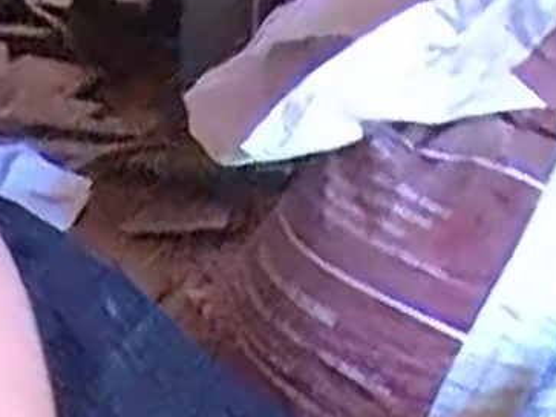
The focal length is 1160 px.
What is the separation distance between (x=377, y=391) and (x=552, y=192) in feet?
0.66

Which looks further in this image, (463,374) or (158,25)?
(158,25)

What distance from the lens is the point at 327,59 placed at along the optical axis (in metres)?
0.93

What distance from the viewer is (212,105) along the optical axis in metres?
0.96

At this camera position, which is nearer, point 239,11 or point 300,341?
point 300,341

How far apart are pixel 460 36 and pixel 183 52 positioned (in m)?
0.68

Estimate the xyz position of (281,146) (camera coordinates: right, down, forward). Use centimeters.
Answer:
(0.3, -4.9, 91.5)

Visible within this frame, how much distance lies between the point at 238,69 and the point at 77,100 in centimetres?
70.6

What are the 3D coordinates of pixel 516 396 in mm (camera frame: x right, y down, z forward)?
(184, 145, 881)

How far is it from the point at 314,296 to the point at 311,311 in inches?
0.49

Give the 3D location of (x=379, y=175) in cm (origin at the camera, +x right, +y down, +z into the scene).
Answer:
(7.9, -2.6, 90.0)

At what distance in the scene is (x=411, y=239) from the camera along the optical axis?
2.867ft

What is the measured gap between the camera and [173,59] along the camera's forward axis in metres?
1.54

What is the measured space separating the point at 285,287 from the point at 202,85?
0.19 m

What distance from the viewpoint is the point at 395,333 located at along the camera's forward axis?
2.848ft

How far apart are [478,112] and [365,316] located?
0.607 feet

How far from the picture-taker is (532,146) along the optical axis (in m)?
0.89

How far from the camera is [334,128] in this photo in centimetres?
91.9

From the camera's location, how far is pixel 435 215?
0.87m

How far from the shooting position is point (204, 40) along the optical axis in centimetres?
150.1

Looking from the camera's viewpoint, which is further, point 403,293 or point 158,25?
point 158,25
